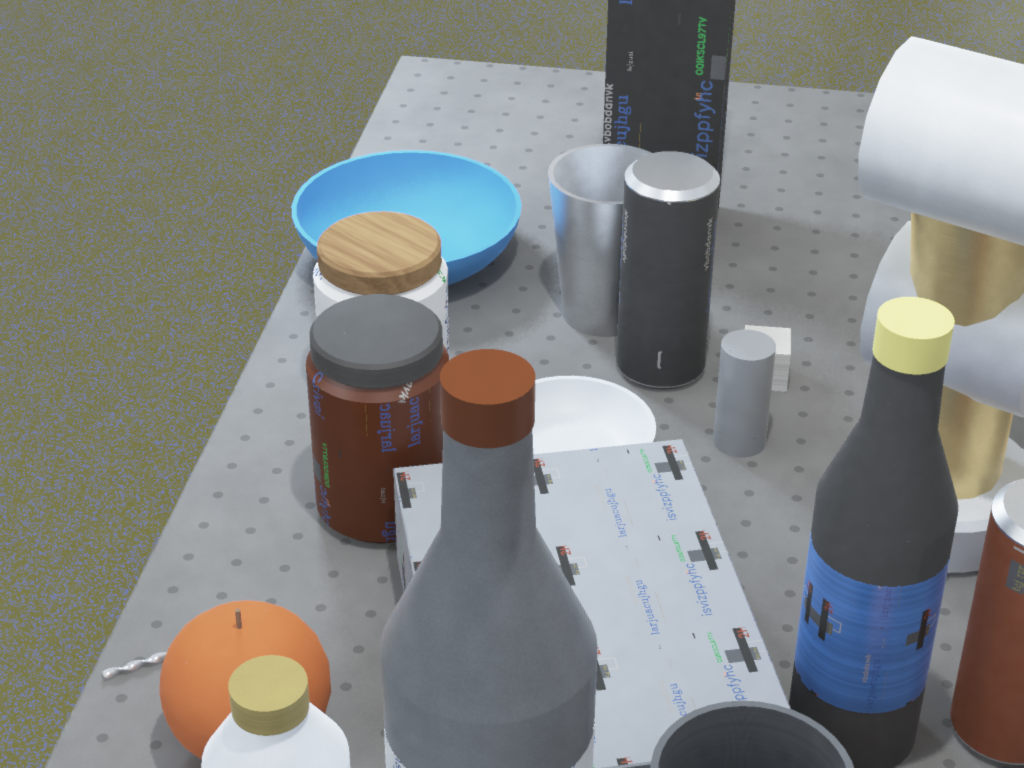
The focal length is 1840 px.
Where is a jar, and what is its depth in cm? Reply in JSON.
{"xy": [372, 407], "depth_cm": 91.1}
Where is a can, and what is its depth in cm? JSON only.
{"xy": [666, 268], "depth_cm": 103.0}
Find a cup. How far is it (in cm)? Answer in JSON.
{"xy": [590, 232], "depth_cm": 107.7}
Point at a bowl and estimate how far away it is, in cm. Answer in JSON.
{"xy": [422, 192], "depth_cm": 123.5}
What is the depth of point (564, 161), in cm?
110.8
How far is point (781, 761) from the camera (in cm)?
73.8
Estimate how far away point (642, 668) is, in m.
0.810
